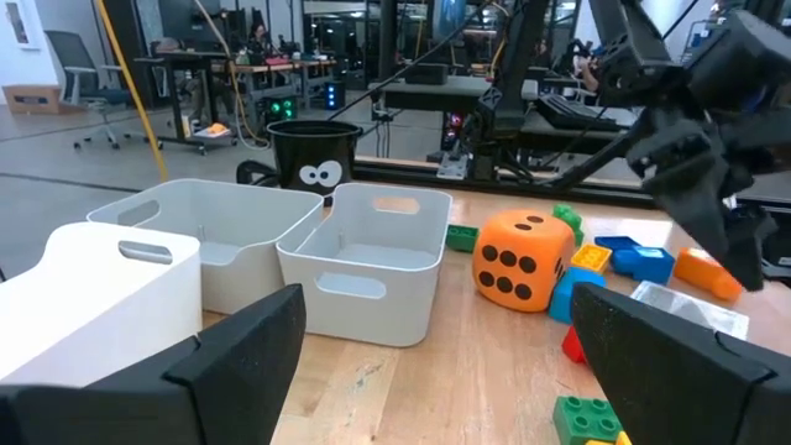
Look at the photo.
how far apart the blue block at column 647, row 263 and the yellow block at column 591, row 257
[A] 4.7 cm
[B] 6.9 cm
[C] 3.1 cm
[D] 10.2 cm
B
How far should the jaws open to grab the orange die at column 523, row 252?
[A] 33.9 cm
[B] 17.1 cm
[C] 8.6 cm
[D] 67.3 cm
C
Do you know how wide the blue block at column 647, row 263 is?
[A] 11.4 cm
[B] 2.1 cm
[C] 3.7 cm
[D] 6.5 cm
C
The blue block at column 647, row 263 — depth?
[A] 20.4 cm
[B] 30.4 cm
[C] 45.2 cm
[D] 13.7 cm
C
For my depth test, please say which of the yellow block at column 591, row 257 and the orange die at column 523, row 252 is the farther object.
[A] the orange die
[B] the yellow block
B
